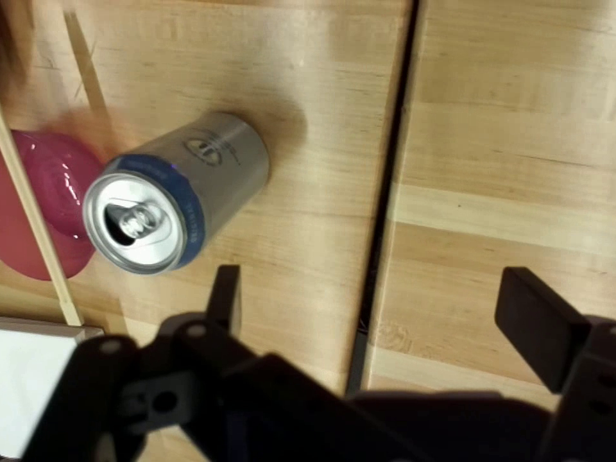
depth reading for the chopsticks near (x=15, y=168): 31 centimeters.
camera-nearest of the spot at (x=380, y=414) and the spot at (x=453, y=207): The spot at (x=380, y=414).
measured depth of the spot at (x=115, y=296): 41 centimeters.
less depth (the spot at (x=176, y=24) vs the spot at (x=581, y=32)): The spot at (x=581, y=32).
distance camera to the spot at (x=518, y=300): 15 centimeters.
